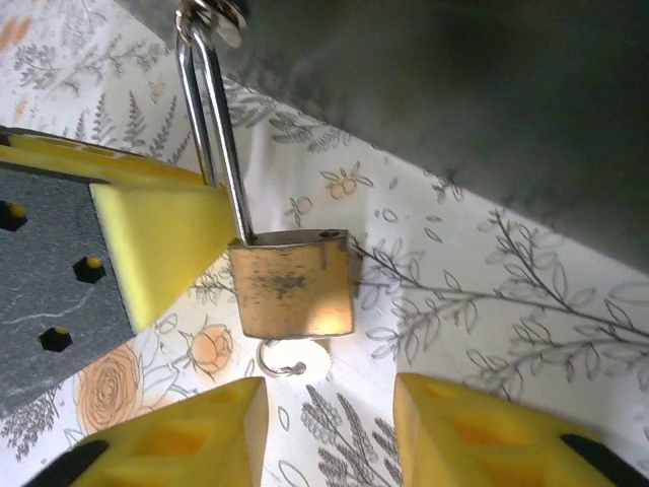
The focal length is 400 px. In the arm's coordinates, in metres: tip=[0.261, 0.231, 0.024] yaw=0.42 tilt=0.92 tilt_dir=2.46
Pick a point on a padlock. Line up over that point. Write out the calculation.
Padlock: at (293, 295)
Going straight down, the gripper lands at: (357, 393)
Gap right in the picture ≈ -0.006 m
Gap up in the picture ≈ 0.023 m
Picture right, in the arm's axes = (cos(yaw), sin(yaw)) = (cos(0.42), sin(0.42)) = (0.913, 0.408)
Picture up, in the arm's axes = (-sin(yaw), cos(yaw)) = (-0.408, 0.913)
Move = gap right * picture right + gap up * picture up = -0.006 * (0.913, 0.408) + 0.023 * (-0.408, 0.913) = (-0.015, 0.019) m
Goal = tip + move = (0.261, 0.231) + (-0.015, 0.019) = (0.246, 0.250) m
Distance to move = sqrt((-0.015)^2 + 0.019^2) = 0.024 m
Already lined up (within 0.02 m)? 0.024 >= 0.02, so no
